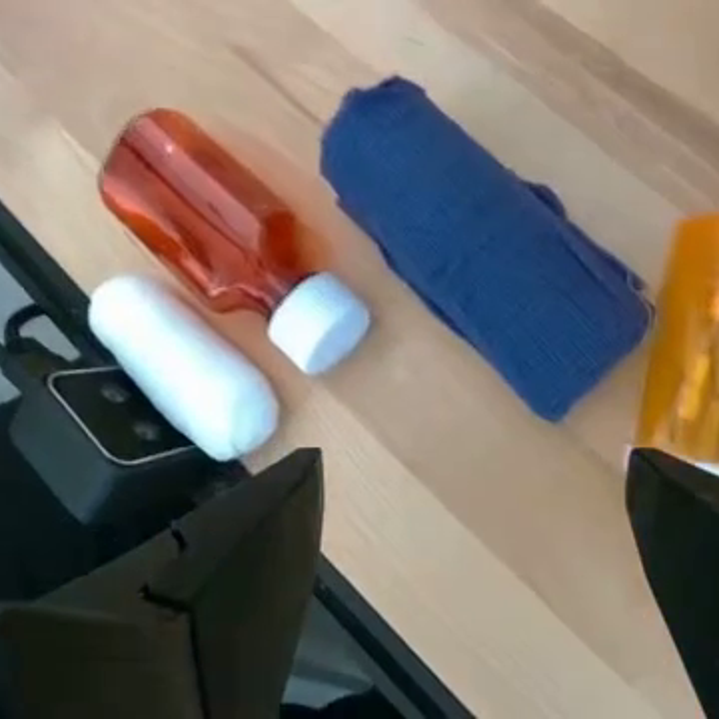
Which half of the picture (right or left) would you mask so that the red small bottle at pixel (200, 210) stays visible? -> right
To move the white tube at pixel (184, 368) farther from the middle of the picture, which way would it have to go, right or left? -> left
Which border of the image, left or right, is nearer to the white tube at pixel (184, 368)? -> left
